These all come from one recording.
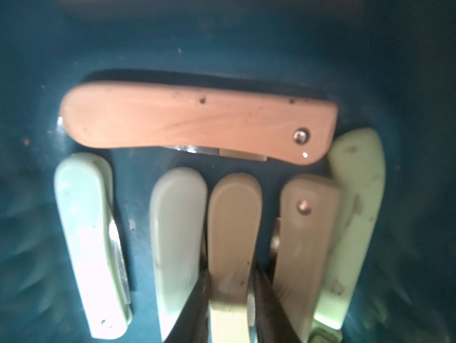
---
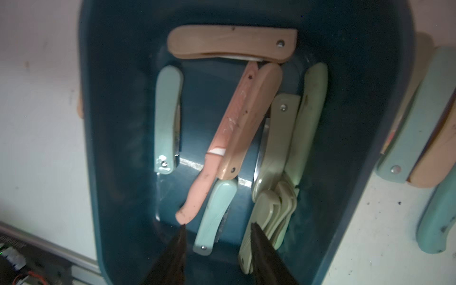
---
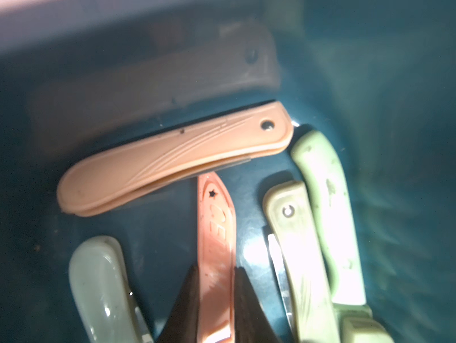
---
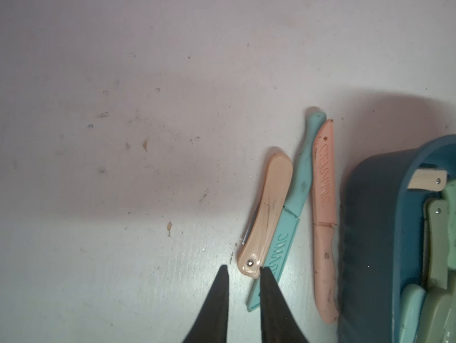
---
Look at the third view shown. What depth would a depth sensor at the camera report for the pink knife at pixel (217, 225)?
Approximately 0.088 m.
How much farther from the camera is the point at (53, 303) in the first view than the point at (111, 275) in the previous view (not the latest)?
0.023 m.
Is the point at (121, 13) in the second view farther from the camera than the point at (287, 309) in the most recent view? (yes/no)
Yes.
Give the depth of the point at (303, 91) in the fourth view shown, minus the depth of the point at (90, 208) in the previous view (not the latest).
0.093 m.
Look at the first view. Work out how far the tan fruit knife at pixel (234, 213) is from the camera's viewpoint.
Approximately 0.078 m.
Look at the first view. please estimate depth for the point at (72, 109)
Approximately 0.073 m.
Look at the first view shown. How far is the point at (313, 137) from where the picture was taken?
Approximately 0.066 m.
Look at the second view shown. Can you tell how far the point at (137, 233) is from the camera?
Approximately 0.176 m.
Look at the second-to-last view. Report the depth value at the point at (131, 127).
Approximately 0.077 m.
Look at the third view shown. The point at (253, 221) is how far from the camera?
Approximately 0.096 m.
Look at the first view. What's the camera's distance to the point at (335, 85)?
Approximately 0.067 m.
